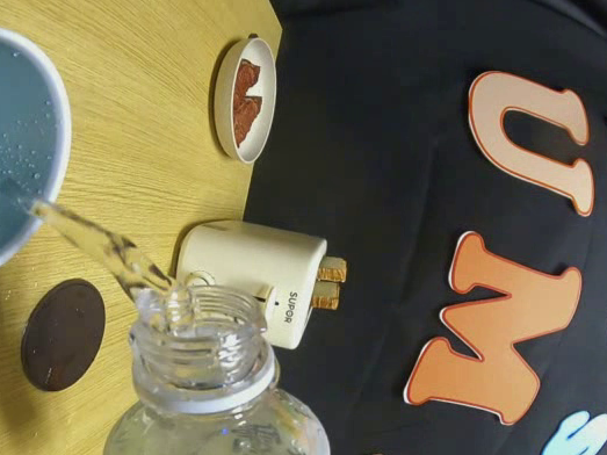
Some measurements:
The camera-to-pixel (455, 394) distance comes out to 627 millimetres.
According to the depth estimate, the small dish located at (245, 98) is 522 millimetres from the camera.
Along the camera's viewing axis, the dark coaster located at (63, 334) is 243 millimetres out.
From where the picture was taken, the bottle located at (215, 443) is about 75 millimetres away.
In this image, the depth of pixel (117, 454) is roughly 75 millimetres.
